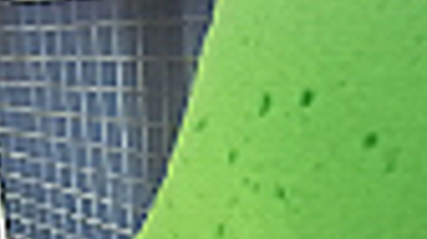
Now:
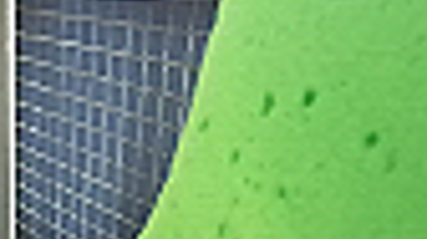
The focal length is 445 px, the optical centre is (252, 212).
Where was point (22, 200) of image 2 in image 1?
[13, 229]
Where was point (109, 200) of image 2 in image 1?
[103, 214]
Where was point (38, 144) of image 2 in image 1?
[19, 168]
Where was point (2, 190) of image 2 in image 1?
out of view
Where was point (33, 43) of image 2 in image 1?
out of view
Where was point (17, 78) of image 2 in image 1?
out of view
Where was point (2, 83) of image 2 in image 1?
out of view
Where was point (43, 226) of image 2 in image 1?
out of view
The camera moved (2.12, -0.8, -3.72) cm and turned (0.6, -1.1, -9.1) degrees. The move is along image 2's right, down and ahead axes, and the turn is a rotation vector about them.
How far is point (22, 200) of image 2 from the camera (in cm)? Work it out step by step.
In image 1: (13, 229)
Lens distortion: small
Corrected for the turn = (13, 229) rotated by (-0.6, 1.1, 9.1) degrees = (24, 196)
Parallax in y = 196 - 200 = -4 px, too small to triangulate
Depth ~ 109.4 cm
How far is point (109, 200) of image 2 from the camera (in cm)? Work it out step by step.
In image 1: (103, 214)
Lens distortion: small
Corrected for the turn = (103, 214) rotated by (-0.6, 1.1, 9.1) degrees = (114, 196)
Parallax in x = 114 - 109 = 5 px, too small to triangulate
Depth ~ 88.4 cm
